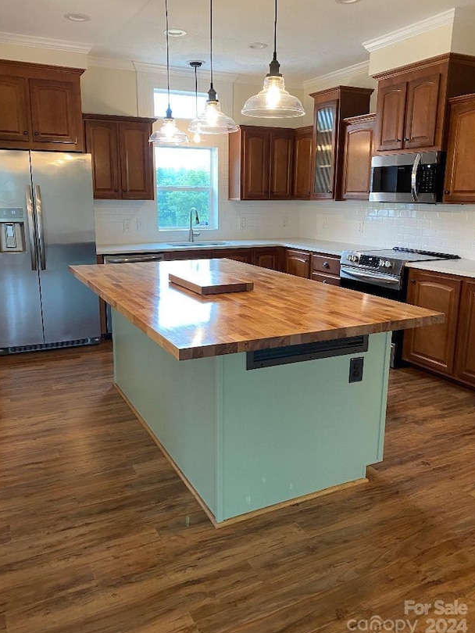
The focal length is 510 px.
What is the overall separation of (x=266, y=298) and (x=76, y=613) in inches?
60.5

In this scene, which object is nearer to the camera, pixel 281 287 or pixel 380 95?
pixel 281 287

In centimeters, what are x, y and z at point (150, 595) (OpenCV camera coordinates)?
(-32, 101, 187)

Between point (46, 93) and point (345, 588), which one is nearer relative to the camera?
point (345, 588)

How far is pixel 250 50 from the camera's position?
4.82 m

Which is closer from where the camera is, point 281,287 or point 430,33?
point 281,287

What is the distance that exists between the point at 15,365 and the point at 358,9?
3.92 metres

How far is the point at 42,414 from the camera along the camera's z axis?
3411 millimetres

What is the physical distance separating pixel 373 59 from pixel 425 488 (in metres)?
3.81

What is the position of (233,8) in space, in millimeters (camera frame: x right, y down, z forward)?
(-26, -2253, 3731)

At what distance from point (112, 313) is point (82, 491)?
4.94 ft

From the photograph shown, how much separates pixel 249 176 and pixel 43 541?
468cm

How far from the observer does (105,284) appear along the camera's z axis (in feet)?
9.65

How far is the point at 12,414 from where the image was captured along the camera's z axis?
134 inches

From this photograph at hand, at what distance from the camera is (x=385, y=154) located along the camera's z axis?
450 cm

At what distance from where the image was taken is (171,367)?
8.82 ft

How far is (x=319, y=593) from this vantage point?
189 centimetres

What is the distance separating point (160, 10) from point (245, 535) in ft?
11.7

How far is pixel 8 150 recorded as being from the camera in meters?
4.32

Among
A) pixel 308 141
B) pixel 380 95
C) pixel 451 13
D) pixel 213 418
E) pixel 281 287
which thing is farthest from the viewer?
pixel 308 141

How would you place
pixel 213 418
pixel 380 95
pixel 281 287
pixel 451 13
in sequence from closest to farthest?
pixel 213 418
pixel 281 287
pixel 451 13
pixel 380 95

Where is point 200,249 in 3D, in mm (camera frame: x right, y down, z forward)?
(-386, -695, 5326)

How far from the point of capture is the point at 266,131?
5.90m
